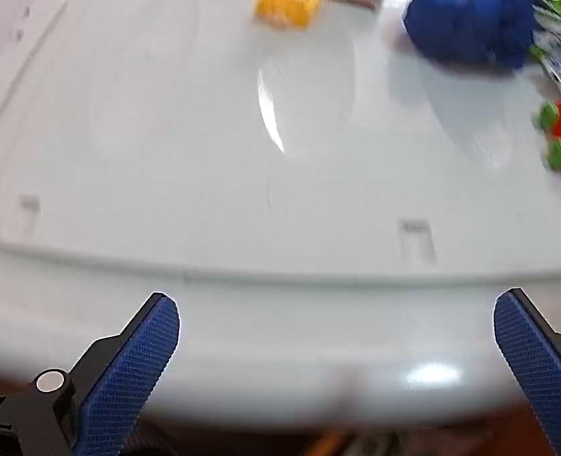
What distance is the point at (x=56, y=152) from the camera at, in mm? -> 235 mm.
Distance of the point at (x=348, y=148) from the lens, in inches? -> 9.6 in.
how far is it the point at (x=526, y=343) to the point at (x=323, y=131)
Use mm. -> 191 mm.
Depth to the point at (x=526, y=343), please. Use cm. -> 8.4 cm.
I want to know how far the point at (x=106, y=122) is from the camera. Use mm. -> 248 mm.
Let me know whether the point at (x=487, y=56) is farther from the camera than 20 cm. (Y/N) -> Y.
